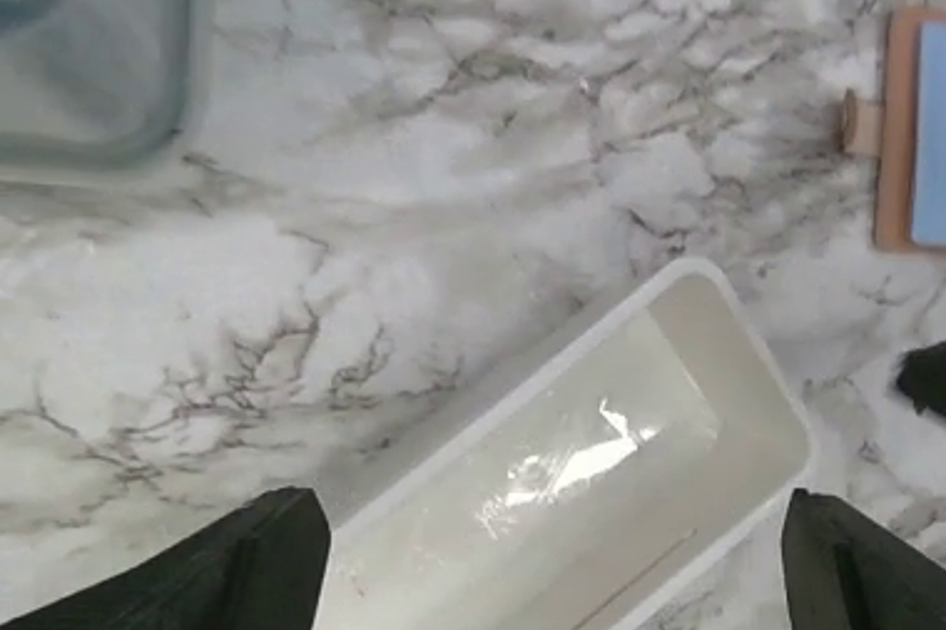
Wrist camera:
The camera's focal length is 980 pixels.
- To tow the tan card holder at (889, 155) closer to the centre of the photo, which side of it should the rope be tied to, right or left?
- left
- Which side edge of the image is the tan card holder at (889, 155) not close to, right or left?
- left
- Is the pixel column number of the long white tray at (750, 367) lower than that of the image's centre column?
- no
